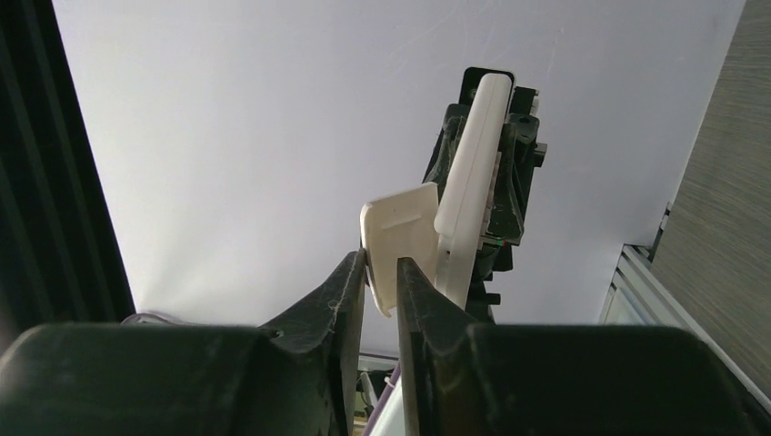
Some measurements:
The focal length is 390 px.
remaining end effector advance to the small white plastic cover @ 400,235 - 0.014 m
